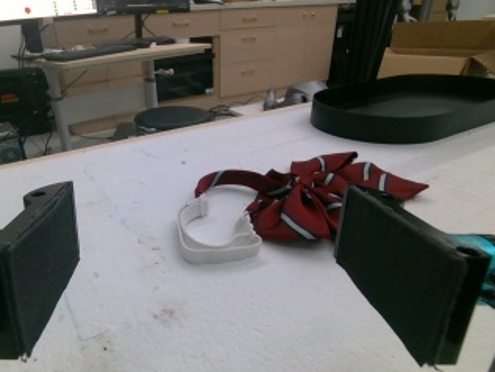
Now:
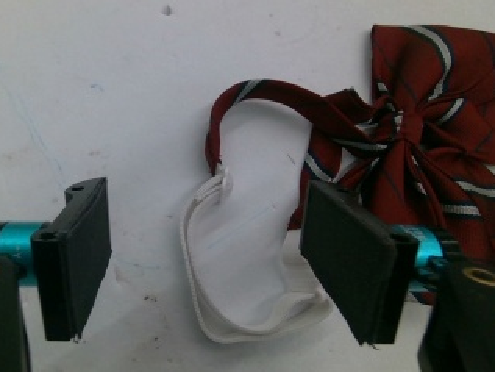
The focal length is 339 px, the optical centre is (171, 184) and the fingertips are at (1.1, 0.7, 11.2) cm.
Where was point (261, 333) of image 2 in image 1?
[217, 247]
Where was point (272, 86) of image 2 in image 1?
[231, 174]
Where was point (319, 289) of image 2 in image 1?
[253, 232]
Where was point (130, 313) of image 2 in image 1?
[143, 254]
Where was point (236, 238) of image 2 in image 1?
[210, 227]
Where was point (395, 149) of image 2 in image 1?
[296, 187]
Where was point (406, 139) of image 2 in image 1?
[301, 183]
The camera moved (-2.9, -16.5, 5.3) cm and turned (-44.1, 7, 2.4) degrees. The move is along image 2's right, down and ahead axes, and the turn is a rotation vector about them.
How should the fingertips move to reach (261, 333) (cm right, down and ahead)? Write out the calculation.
Same point in image 1: (217, 247)
Lens distortion: small
With the camera's turn undone = (217, 247) rotated by (44.1, -7, -2.4) degrees = (174, -42)
Disparity in y = -42 − 333 = -375 px
Pixels from centre = -42 − 184 = -226 px
Depth = (focal length × move down − pixels from centre × move ahead) / disparity = (339 × (-16.5) − (-226) × 5.3) / (-375) = (-5593.5 − (-1197.8)) / (-375) = -4395.7 / (-375) = 11.7 cm
Right of the camera = (x − centre x) × depth / focal length = (261 − 171) × 11.7 / 339 = 3.1 cm
Down from the camera = (y − centre y) × depth / focal length = (333 − 184) × 11.7 / 339 = 5.1 cm
From the fingertips = (right, down, depth) − fingertips = (3.1, 5.1, 11.7) − (1.1, 0.7, 11.2) = (2.0, 4.4, 0.5) cm
Would the fingertips close on that exact spot? no
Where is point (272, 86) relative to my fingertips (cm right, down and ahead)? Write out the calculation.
Same point in image 1: (231, 174)
Lens distortion: small
With the camera's turn undone = (231, 174) rotated by (44.1, -7, -2.4) degrees = (195, -164)
Disparity in y = -164 − 86 = -250 px
Pixels from centre = -164 − 184 = -348 px
Depth = (focal length × move down − pixels from centre × move ahead) / disparity = (339 × (-16.5) − (-348) × 5.3) / (-250) = (-5593.5 − (-1844.4)) / (-250) = -3749.1 / (-250) = 15.0 cm
Right of the camera = (x − centre x) × depth / focal length = (272 − 171) × 15.0 / 339 = 4.5 cm
Down from the camera = (y − centre y) × depth / focal length = (86 − 184) × 15.0 / 339 = -4.3 cm
From the fingertips = (right, down, depth) − fingertips = (4.5, -4.3, 15.0) − (1.1, 0.7, 11.2) = (3.4, -5.0, 3.8) cm
Would the fingertips close on that exact spot? no
